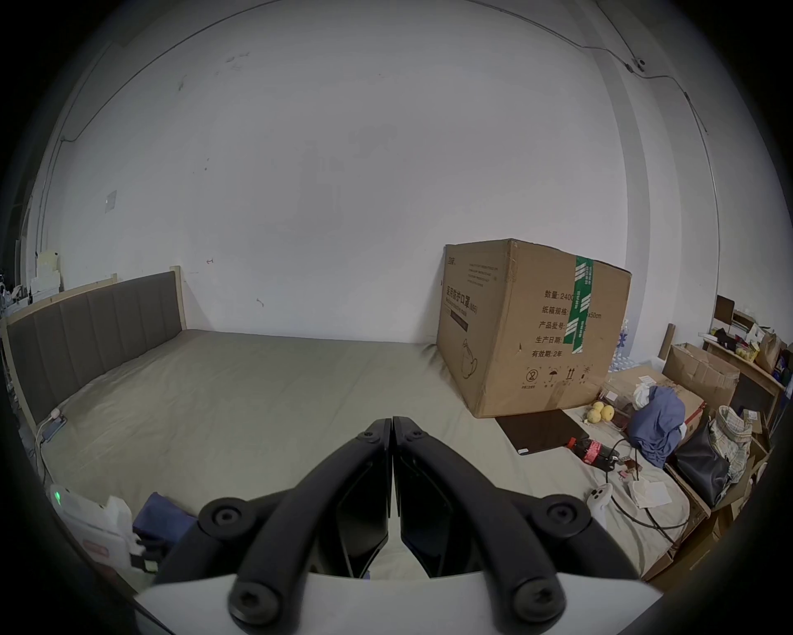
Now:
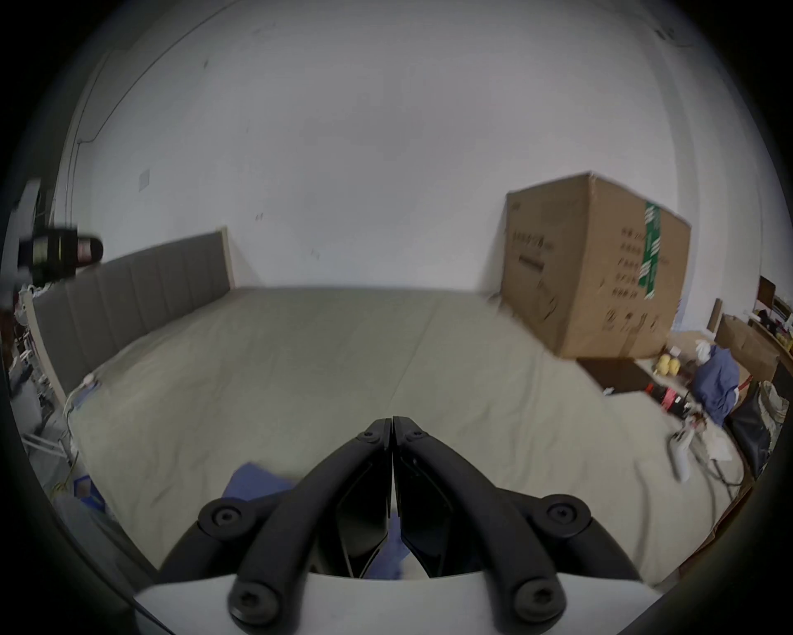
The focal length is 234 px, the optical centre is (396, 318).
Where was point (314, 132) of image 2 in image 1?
[265, 179]
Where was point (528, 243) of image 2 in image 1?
[458, 301]
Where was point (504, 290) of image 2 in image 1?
[439, 341]
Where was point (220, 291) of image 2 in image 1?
[172, 332]
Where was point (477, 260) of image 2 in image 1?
[413, 312]
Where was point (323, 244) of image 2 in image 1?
[268, 293]
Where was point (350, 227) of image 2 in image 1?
[293, 278]
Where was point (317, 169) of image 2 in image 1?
[265, 218]
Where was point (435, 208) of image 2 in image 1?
[374, 262]
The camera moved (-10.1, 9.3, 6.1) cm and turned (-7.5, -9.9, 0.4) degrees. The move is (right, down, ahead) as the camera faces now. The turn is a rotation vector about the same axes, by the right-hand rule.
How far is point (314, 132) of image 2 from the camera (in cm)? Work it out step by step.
Same point in image 1: (265, 179)
Lens distortion: too large to triangulate
Estimated depth ≈ 87.0 cm
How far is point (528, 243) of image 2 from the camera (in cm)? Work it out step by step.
Same point in image 1: (458, 301)
Lens distortion: too large to triangulate
Estimated depth ≈ 74.8 cm
